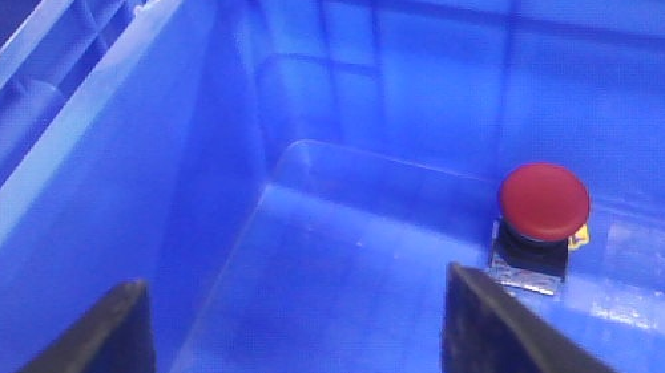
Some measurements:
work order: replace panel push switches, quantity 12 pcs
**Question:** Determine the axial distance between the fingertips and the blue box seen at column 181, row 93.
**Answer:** About 6.9 inches

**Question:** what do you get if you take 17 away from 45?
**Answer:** 28

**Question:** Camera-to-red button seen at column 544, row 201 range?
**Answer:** About 10.9 inches

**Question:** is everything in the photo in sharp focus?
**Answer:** no, the dark fingers at the bottom are blurry and the image is a bit grainy overall.

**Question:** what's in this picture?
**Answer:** a round red button-like piece with a black base sits inside a blue plastic bin, with dark gripper fingers at the bottom edge.

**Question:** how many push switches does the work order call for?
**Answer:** 12 pcs

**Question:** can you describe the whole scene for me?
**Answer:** it's a close view into a blue plastic container with a flat floor and upright walls. a small part with a round red top and a black body stands on the right, near the back wall. two blurry dark gripper fingers poke in from the bottom of the frame.

